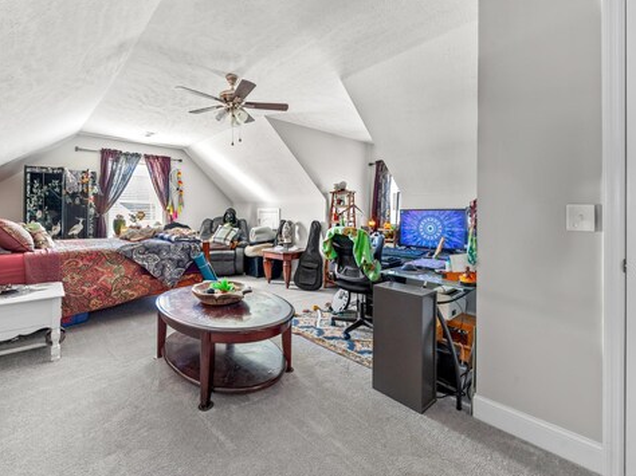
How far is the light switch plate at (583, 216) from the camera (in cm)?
149.4
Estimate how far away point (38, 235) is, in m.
3.400
